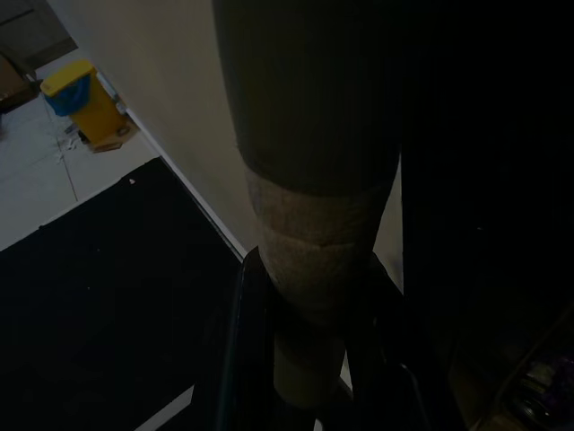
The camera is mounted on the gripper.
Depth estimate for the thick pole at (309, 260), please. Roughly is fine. Approximately 65mm.
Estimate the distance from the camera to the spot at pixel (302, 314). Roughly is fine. Approximately 78mm.
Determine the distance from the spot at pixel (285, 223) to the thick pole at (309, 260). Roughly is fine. Approximately 9mm.
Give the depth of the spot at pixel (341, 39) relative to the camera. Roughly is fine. Approximately 65mm.
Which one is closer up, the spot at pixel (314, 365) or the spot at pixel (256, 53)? The spot at pixel (256, 53).
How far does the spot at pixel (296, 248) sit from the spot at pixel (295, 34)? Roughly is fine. Approximately 37mm.
